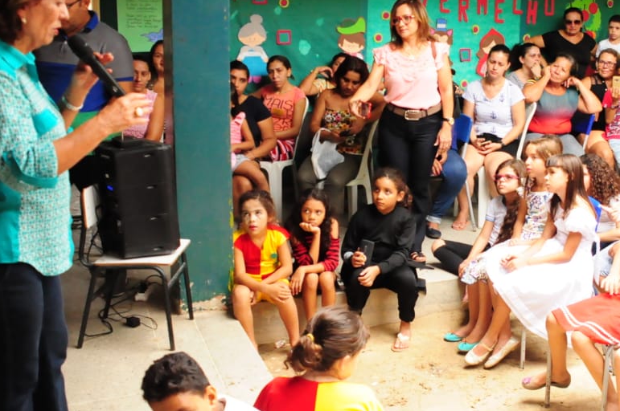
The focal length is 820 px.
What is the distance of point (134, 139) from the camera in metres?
3.83

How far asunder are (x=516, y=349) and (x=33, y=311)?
3161mm

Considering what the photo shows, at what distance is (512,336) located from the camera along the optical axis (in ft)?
15.2

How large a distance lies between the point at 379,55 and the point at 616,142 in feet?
7.13

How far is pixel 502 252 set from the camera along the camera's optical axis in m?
4.46

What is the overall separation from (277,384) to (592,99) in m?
4.43

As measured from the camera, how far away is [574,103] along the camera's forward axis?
6.06 metres

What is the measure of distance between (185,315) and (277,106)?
2.26 meters

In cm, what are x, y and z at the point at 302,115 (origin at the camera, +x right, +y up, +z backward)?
(-5, 67, -611)

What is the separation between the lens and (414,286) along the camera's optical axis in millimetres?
4688

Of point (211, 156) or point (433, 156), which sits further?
point (433, 156)

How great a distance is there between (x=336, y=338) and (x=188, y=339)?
1849mm

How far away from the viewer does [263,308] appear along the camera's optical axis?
183 inches

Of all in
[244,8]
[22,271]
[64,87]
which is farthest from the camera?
[244,8]

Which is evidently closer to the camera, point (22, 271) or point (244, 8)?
point (22, 271)

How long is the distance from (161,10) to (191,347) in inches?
141

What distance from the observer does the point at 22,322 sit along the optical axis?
88.3 inches

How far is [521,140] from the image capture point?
5.94m

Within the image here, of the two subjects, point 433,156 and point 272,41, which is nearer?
point 433,156

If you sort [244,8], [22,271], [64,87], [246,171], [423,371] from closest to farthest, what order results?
1. [22,271]
2. [64,87]
3. [423,371]
4. [246,171]
5. [244,8]

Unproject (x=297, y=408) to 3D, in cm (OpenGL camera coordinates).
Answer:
(-3, -55, -228)

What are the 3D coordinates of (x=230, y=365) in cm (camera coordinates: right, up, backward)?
(-35, -71, -374)

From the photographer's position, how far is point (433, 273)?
5090 millimetres
